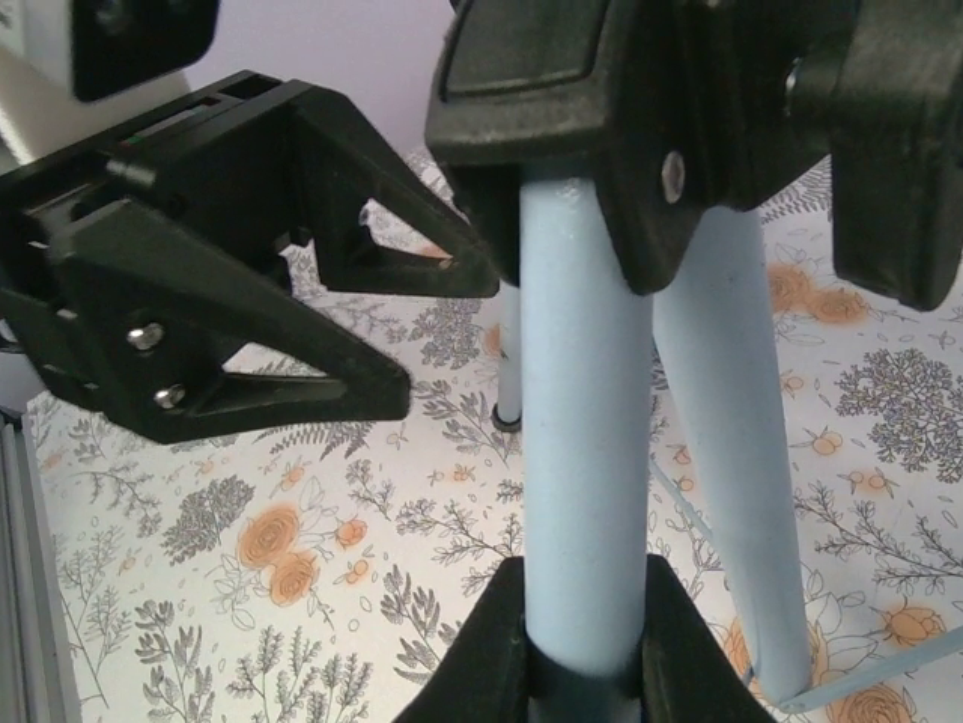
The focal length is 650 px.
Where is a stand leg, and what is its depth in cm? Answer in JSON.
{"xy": [586, 320], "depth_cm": 5.7}
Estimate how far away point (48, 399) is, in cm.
56.6
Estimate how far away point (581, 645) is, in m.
0.063
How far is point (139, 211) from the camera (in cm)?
14.7
